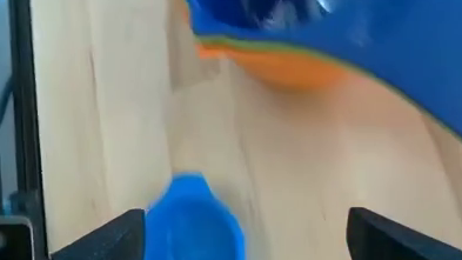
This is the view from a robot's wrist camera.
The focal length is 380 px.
Along its own axes, the gripper should go toward the small blue measuring cup located at 188,248 by 23 millimeters left and 49 millimeters down.
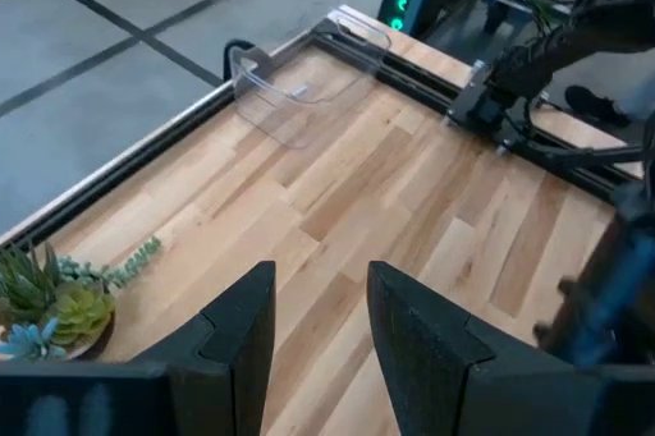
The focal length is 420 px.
Along its own axes, the gripper should go toward the small potted plant located at 39,301 by 251 millimeters left and 161 millimeters down.
